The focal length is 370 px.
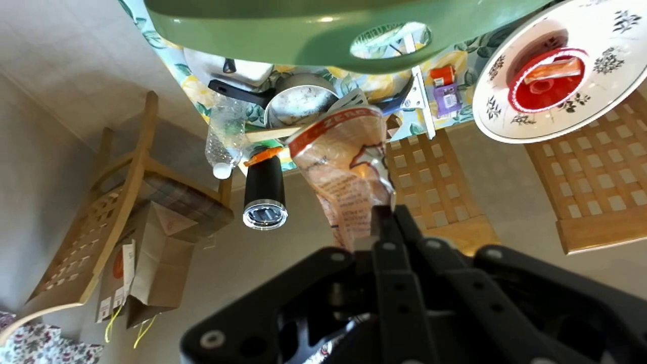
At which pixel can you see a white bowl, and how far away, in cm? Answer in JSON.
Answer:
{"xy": [505, 121], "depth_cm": 81.2}

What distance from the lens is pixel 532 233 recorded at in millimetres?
1497

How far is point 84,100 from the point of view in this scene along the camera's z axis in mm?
1635

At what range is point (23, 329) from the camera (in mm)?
1247

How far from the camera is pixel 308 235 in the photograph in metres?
1.80

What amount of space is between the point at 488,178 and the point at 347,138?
66.35 inches

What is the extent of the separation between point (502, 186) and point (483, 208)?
0.447 feet

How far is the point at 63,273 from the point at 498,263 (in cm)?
139.5

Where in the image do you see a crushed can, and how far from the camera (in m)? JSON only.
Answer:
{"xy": [343, 167], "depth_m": 0.166}

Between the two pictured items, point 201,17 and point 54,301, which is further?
point 54,301

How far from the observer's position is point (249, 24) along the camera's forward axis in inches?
7.49

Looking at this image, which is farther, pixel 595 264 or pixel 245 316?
pixel 595 264

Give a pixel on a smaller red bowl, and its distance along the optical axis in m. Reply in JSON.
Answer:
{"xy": [544, 91], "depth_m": 0.745}

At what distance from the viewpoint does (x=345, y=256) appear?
4.70 inches

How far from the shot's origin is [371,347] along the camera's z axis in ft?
0.28

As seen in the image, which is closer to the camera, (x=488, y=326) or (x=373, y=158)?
(x=488, y=326)

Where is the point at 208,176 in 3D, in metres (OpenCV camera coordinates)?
(-0.665, -0.046, 2.094)

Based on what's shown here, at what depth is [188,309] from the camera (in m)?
1.81

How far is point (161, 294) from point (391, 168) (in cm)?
93.7

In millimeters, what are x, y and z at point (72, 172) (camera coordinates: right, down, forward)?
(-1157, -55, 1692)
